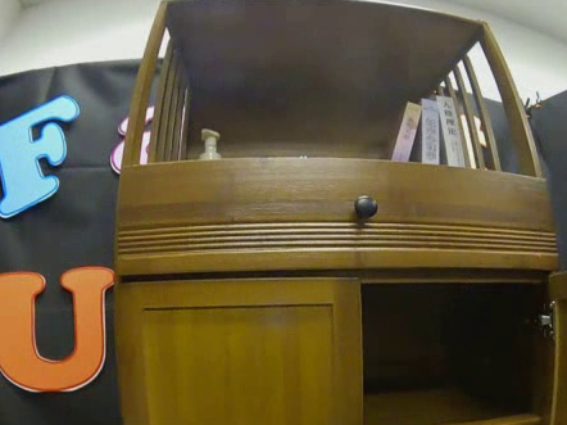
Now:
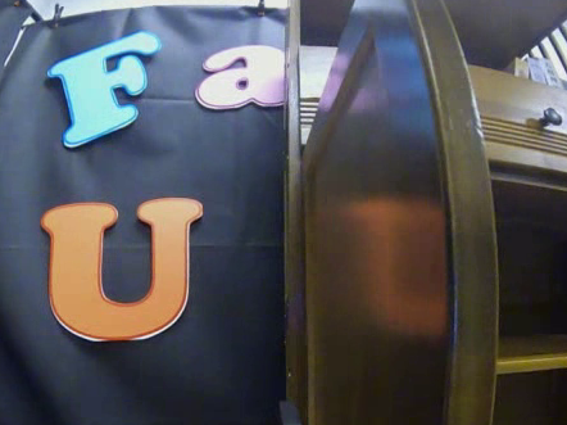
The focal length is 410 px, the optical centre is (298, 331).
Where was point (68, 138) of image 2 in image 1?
[2, 209]
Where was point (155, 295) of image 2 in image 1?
[79, 353]
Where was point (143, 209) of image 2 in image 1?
[65, 278]
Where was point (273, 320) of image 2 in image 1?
hidden
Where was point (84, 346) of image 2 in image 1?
[25, 395]
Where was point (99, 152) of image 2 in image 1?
[28, 221]
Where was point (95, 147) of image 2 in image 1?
[25, 217]
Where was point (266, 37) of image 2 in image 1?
hidden
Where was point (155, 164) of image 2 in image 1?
[76, 233]
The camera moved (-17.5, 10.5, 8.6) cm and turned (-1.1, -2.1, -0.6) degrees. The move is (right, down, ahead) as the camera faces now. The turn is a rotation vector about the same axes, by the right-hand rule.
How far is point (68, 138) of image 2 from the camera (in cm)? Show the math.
Match in image 1: (2, 209)
Lens distortion: too large to triangulate
Depth by eye ~ 63.4 cm
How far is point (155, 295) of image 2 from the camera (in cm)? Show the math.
Match in image 1: (79, 353)
Lens distortion: too large to triangulate
Depth by eye ~ 70.2 cm
